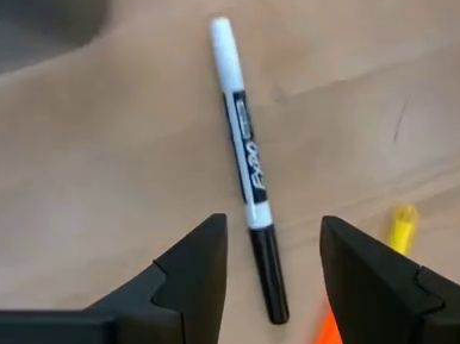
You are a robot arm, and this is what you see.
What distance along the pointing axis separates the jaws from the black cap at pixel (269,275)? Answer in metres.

~0.052 metres.

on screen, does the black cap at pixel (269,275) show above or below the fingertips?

Below.

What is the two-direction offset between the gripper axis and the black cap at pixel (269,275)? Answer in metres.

Right: 0.001 metres and down: 0.050 metres.

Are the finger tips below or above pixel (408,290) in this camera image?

Above.

